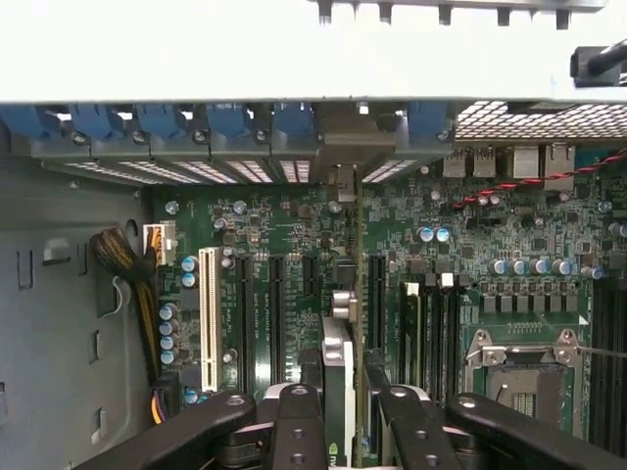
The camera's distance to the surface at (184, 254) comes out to 23.7 centimetres.
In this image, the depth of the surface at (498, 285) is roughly 24.0 centimetres.
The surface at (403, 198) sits 23.9 centimetres from the camera.
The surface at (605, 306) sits 23.8 centimetres from the camera.
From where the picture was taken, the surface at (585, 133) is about 19.3 centimetres away.
